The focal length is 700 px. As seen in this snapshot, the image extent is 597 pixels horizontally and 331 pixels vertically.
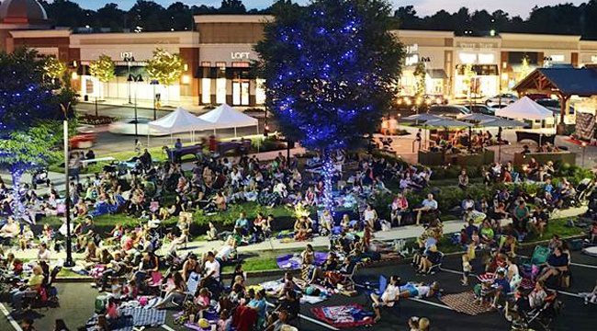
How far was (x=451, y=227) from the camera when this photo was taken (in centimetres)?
2205

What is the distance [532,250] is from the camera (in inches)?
772

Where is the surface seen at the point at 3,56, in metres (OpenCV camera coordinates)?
(-9.66, -3.56, 22.94)

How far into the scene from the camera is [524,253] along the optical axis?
1941cm

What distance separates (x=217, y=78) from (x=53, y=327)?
2181 inches

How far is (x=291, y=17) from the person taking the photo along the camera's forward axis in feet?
74.8

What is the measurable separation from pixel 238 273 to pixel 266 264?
2.83 meters

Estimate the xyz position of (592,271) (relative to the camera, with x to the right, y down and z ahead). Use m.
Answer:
(7.34, 2.65, 17.48)

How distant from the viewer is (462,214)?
23031 millimetres

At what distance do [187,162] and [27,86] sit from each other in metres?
11.6

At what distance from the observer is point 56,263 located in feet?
59.9

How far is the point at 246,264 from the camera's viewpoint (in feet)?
59.5

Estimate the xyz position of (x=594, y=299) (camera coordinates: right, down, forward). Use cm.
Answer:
(640, 289, 1515)

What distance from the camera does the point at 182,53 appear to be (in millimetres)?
69312

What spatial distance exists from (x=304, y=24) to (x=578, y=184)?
1239 cm

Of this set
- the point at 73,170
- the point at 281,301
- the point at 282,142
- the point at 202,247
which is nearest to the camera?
the point at 281,301

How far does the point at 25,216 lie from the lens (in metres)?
22.0

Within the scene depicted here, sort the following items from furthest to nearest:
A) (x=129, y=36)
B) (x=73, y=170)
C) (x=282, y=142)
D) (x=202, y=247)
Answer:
(x=129, y=36), (x=282, y=142), (x=73, y=170), (x=202, y=247)

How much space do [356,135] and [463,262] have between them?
279 inches

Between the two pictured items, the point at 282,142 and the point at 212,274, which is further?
the point at 282,142

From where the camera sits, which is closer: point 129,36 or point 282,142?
point 282,142

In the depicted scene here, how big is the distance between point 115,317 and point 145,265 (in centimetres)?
268
